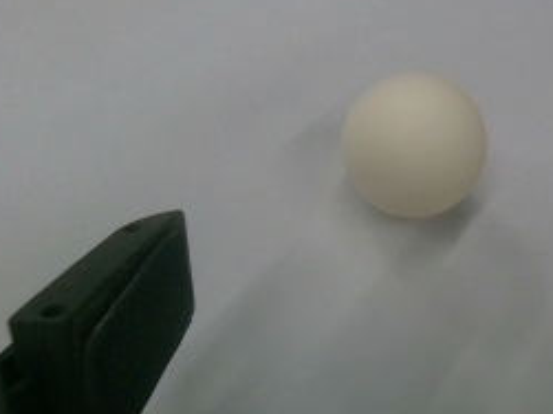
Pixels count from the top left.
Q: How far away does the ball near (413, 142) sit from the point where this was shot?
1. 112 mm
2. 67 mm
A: 1. 112 mm
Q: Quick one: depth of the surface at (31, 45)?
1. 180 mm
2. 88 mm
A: 1. 180 mm
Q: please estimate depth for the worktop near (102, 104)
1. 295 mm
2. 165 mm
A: 2. 165 mm
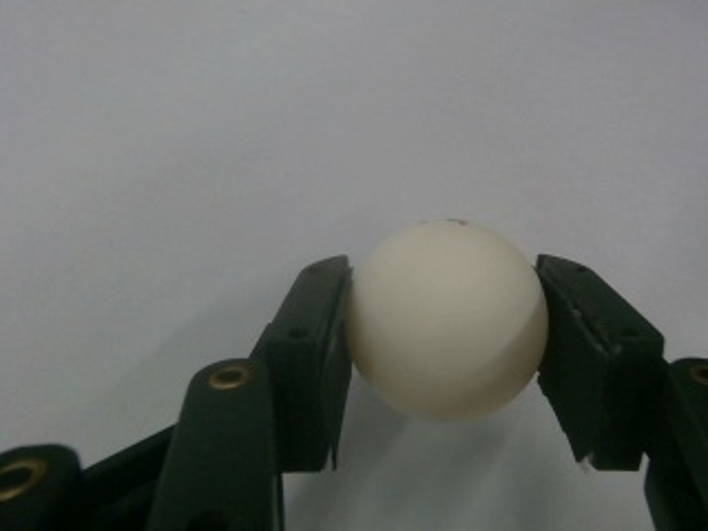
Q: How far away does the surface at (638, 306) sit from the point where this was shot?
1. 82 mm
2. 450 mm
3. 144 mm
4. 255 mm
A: 3. 144 mm
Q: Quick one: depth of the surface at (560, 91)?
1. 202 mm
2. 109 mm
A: 1. 202 mm
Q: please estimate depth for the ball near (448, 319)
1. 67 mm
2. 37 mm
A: 1. 67 mm
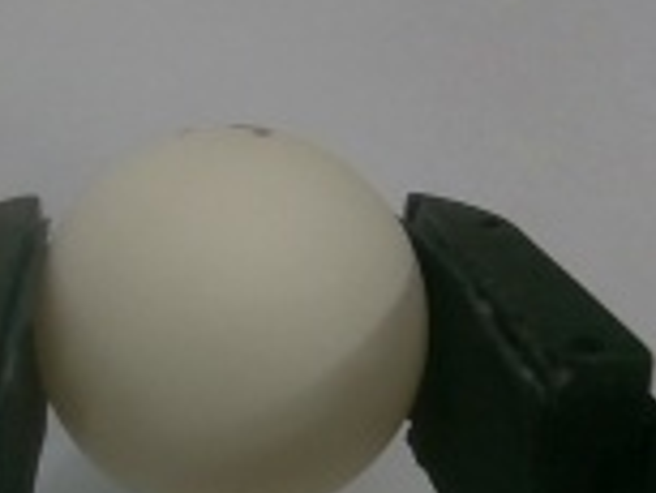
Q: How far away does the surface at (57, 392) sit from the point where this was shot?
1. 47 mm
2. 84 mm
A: 2. 84 mm
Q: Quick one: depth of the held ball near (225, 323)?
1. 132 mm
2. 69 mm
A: 2. 69 mm
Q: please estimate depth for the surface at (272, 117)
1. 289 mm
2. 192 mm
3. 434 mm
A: 2. 192 mm
